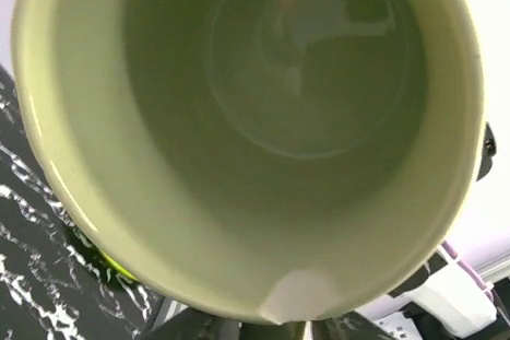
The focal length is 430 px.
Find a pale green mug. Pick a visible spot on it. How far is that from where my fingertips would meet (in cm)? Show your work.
Where the fingertips would meet: pixel (275, 285), depth ~ 14.9 cm
Pale green mug: pixel (259, 132), depth ~ 15.4 cm
Ahead = object depth - fingertip depth = 15.4 - 14.9 = 0.5 cm
Right of the fingertips ~ -0.6 cm
Down from the fingertips ~ -5.5 cm
Distance = sqrt(ahead**2 + right**2 + down**2) = sqrt(0.5**2 + (-0.6)**2 + (-5.5)**2) = 5.6 cm
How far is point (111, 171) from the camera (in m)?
0.103
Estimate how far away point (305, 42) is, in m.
0.140
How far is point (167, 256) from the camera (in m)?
0.102
